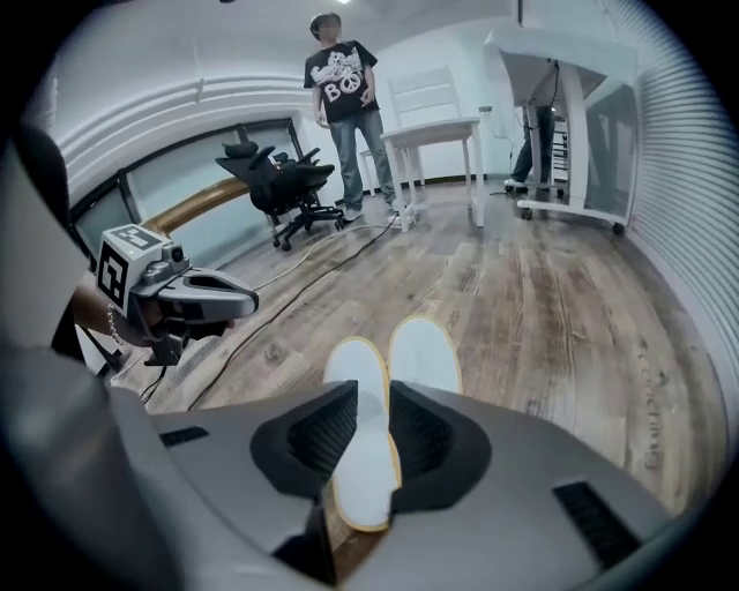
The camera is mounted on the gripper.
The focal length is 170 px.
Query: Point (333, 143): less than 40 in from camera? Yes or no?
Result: No.
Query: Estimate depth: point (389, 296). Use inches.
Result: Roughly 16.7 in.
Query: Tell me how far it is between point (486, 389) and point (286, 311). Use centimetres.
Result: Estimated: 51.5 cm.
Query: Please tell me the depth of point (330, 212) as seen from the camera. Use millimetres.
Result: It's roughly 1340 mm from the lens.
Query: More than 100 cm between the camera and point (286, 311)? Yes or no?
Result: No.
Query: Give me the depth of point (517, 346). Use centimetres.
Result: 23.4 cm.
